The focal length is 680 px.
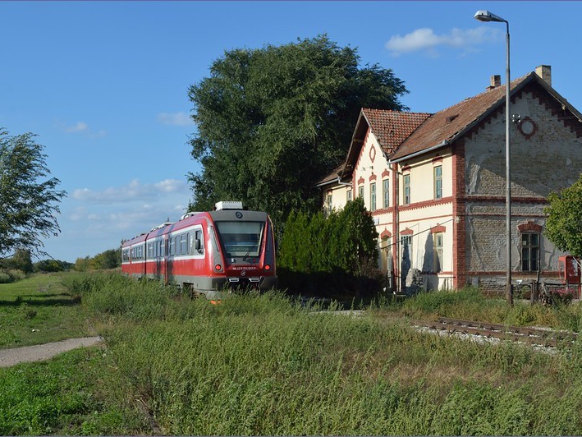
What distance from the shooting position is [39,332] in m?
17.2

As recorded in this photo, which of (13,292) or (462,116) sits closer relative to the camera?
(462,116)

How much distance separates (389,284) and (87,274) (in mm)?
19762

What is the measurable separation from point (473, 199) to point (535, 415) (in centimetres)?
2215

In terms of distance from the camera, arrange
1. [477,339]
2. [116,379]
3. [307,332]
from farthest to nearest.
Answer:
[477,339] → [307,332] → [116,379]

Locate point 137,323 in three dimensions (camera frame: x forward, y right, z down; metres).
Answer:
(14.32, -3.23, 2.20)

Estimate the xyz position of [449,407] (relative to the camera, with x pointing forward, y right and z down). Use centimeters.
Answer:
(687, 161, 192)

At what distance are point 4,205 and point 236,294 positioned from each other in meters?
13.8

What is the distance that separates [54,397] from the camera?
29.4 feet

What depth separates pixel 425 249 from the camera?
3081 cm

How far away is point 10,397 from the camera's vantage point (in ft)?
29.3

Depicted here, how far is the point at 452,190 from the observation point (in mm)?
28354

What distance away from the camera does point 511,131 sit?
28.7m

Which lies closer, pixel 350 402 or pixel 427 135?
pixel 350 402

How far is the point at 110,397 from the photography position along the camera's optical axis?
8.64 metres

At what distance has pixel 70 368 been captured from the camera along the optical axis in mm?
10983

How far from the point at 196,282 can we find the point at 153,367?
44.7ft

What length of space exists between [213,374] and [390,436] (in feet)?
7.73

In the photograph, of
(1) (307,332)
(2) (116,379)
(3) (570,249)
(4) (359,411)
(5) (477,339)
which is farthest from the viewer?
(3) (570,249)

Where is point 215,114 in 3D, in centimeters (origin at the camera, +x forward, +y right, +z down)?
(4778, -531, -730)

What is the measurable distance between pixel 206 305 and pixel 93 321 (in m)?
4.73

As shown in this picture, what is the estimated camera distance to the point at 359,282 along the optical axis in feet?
93.8

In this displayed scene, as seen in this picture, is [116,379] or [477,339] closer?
[116,379]
